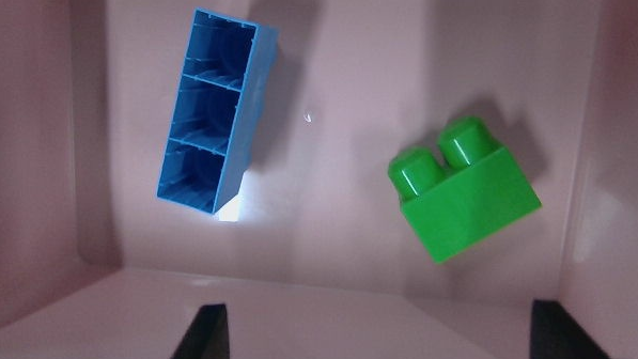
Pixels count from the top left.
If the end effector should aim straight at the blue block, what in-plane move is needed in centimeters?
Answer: I'd say 6.8 cm left and 8.9 cm up.
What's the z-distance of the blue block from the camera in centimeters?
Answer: Roughly 26.0 cm from the viewpoint.
